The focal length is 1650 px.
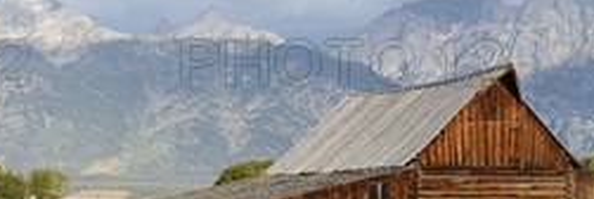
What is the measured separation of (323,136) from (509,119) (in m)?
13.3

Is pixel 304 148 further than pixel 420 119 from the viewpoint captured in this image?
Yes

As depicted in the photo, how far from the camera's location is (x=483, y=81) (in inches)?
2097

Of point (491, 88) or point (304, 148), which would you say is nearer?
point (491, 88)

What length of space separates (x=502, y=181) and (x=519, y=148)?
1280 mm

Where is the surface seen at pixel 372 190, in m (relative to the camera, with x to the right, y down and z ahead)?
(2.36, 2.85, 51.50)

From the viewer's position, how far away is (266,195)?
52.0m

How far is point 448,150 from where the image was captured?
172 ft

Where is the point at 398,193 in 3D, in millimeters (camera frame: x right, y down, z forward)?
(3199, 2944, 51815)

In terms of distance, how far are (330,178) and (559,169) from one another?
7615 mm

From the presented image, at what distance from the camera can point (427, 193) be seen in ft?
171

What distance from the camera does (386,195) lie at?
170 feet

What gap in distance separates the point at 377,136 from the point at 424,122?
11.7 ft

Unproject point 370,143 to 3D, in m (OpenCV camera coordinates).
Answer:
(2.56, 1.53, 57.58)

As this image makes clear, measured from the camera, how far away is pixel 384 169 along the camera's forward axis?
52649 millimetres

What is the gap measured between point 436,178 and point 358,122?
10799 mm

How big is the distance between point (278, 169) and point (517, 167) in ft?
48.1

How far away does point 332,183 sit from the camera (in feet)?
168

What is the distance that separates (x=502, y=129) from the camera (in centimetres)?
5324

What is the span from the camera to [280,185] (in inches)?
2234
